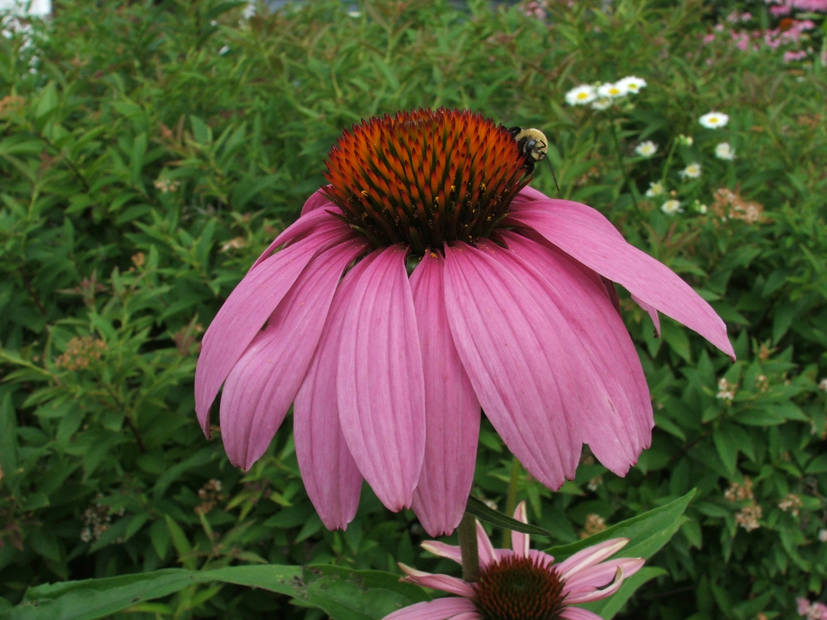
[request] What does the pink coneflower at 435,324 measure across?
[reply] Approx. 8.5 centimeters.
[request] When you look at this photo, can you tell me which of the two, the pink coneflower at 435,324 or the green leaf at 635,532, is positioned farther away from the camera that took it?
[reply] The green leaf.
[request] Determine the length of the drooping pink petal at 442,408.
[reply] Approx. 4.5 centimeters.
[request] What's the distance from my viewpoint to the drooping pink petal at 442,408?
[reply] Approx. 14.1 centimeters.
